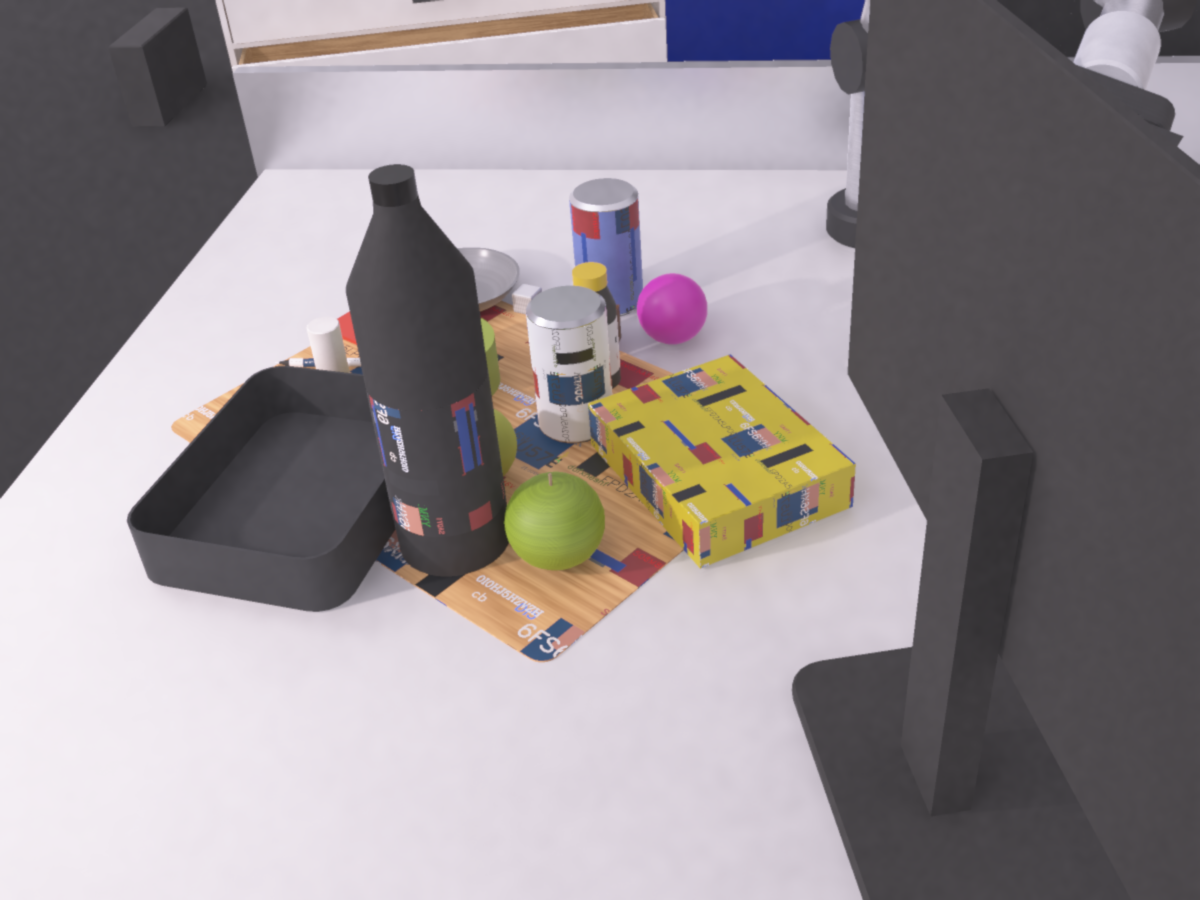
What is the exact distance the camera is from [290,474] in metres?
1.090

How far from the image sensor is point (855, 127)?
1.290 m

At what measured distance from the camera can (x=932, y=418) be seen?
2.453 feet

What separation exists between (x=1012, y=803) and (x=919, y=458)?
0.704ft

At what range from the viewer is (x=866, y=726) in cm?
82.6

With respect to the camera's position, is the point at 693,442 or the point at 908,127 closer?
the point at 908,127

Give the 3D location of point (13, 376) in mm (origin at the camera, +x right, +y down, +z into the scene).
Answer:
(-1187, -149, 2598)

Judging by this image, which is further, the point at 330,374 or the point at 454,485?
the point at 330,374

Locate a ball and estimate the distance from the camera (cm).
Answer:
[672, 308], 117.6 cm

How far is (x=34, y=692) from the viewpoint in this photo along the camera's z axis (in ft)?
2.993

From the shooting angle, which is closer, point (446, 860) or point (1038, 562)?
point (1038, 562)

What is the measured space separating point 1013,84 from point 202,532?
721mm

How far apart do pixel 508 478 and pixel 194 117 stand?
2.953 metres

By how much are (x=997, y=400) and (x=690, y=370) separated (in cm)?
47.3

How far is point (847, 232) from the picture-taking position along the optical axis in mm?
1337

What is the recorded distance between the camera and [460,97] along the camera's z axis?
1.510 metres

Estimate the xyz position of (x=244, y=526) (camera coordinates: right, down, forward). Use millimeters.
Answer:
(-287, 62, 1038)

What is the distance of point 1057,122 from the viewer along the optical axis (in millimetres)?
540

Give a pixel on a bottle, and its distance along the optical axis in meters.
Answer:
(427,383), 0.873 meters
